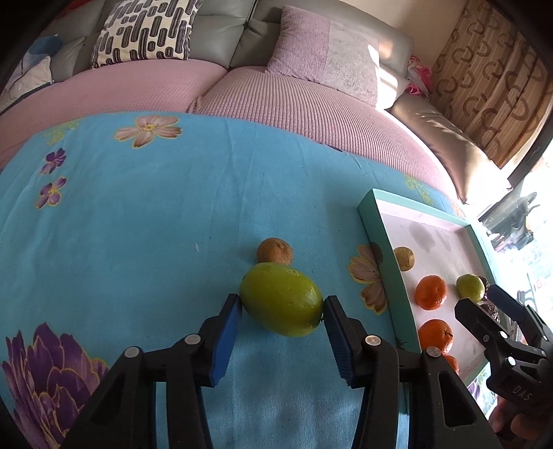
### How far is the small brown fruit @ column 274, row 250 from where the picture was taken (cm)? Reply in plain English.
The small brown fruit @ column 274, row 250 sits 14.3 cm from the camera.

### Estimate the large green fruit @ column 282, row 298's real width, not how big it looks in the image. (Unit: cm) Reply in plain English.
A gripper closing on the large green fruit @ column 282, row 298 needs an opening of about 4.8 cm.

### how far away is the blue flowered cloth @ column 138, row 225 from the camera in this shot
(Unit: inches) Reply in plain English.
In camera coordinates, the blue flowered cloth @ column 138, row 225 has a depth of 5.4 in.

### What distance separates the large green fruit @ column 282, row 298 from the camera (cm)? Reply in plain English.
From the viewpoint of this photo, the large green fruit @ column 282, row 298 is 10.2 cm away.

